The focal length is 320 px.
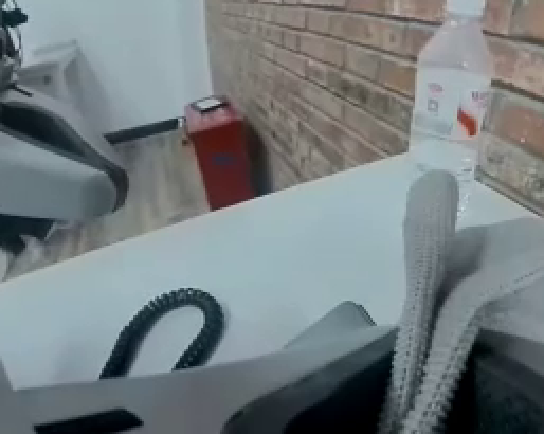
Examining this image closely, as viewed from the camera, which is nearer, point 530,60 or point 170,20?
point 530,60

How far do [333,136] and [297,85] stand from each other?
216 mm

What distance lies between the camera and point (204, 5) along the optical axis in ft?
6.793

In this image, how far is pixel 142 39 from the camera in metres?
2.224

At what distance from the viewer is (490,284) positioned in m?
0.078

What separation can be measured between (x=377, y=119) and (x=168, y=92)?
7.531ft

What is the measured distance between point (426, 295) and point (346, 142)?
0.624m

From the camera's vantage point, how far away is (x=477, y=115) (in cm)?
21.1

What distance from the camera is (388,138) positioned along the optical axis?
1.698 ft

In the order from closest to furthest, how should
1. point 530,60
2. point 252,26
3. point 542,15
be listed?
point 542,15 → point 530,60 → point 252,26

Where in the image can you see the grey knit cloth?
(479,265)

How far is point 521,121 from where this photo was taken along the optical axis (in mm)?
260

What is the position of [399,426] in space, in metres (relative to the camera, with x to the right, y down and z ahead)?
(0.027, 0.054, 0.072)

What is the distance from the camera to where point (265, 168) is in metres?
1.441

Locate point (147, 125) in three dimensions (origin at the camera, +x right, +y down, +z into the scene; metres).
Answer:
(-0.988, -0.657, 2.587)

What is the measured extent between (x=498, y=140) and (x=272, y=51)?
0.837 meters

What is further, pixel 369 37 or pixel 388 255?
pixel 369 37

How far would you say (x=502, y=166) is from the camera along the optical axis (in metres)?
0.305
